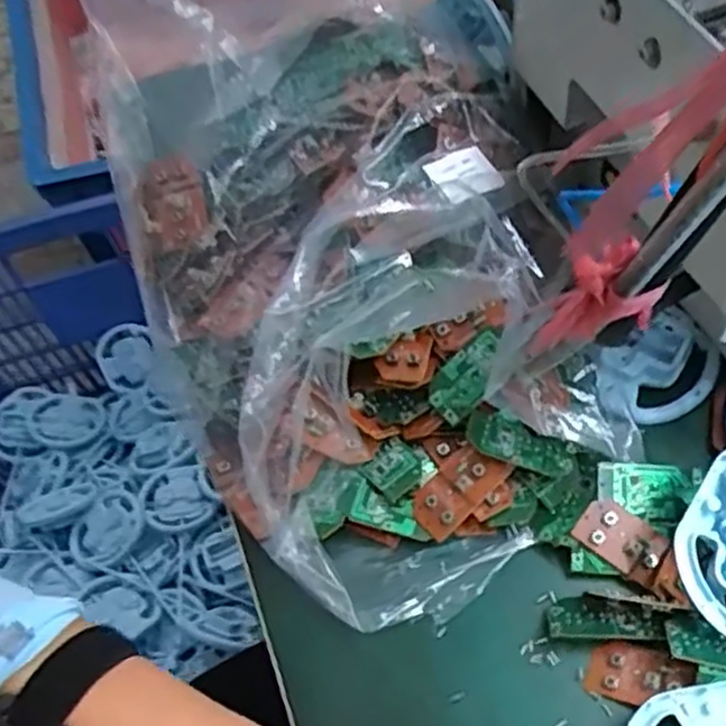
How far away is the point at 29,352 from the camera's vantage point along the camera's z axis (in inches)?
48.80

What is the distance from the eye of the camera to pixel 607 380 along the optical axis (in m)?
0.461

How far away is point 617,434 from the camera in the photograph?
1.401 ft

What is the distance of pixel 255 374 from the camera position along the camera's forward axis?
413mm

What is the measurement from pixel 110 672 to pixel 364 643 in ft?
0.430

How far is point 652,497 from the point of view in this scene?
415 millimetres

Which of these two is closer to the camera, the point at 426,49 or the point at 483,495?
the point at 483,495

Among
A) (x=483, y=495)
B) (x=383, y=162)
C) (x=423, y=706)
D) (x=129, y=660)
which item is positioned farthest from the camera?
(x=383, y=162)

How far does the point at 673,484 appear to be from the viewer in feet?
1.375

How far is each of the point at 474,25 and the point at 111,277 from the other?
748mm

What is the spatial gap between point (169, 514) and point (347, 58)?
68.5 cm

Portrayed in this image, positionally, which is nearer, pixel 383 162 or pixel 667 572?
pixel 667 572

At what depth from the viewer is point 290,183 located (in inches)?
19.55

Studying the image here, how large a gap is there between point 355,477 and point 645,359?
185 millimetres

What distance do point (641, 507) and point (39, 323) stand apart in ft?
3.270

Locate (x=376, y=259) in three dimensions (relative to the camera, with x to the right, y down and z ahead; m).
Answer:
(0.009, -0.053, 0.441)

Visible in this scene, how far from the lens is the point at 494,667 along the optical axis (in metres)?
0.387

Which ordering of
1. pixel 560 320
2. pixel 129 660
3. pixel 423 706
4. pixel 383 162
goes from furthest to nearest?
pixel 383 162, pixel 423 706, pixel 129 660, pixel 560 320

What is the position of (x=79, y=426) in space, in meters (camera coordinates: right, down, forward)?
(-0.400, 0.098, 1.213)

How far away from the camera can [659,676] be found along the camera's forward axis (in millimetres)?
367

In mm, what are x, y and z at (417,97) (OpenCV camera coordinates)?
(34, -151, 488)

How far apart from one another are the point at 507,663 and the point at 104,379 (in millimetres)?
1020

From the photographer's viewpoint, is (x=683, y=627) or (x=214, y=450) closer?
(x=683, y=627)
